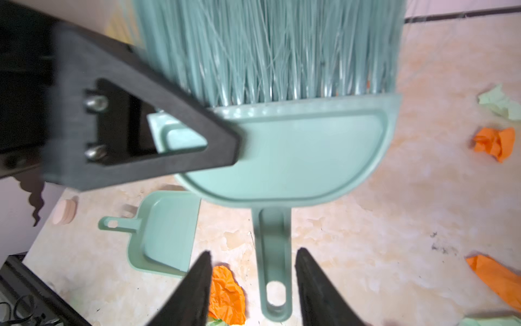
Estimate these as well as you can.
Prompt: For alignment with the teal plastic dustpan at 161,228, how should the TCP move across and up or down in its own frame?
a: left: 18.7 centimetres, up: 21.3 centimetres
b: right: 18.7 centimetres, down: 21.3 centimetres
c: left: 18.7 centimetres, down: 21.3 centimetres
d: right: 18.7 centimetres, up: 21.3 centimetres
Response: c: left: 18.7 centimetres, down: 21.3 centimetres

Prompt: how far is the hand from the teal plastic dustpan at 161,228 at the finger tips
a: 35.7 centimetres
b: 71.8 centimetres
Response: a: 35.7 centimetres

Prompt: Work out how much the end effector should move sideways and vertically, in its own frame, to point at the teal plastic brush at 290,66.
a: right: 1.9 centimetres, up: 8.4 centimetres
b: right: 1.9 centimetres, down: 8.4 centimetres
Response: a: right: 1.9 centimetres, up: 8.4 centimetres

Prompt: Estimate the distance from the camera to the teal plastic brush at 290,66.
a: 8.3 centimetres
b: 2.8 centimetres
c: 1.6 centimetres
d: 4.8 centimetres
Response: a: 8.3 centimetres

